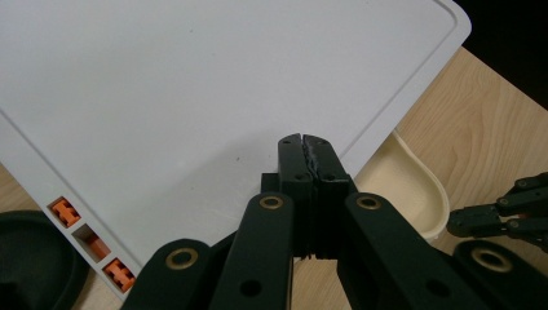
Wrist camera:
What is the distance between the camera and the point at x=449, y=220?
approximately 269 millimetres
What is the distance between the camera and the point at x=525, y=154?
approximately 384 millimetres
What is the distance between the camera and the point at x=368, y=39?
approximately 154 millimetres
What is the distance between the camera and the point at x=361, y=204?
approximately 71 millimetres
What is the distance between the camera and the point at x=468, y=229?
approximately 255 millimetres
What is the distance between the camera and the point at x=325, y=131?
approximately 124 millimetres
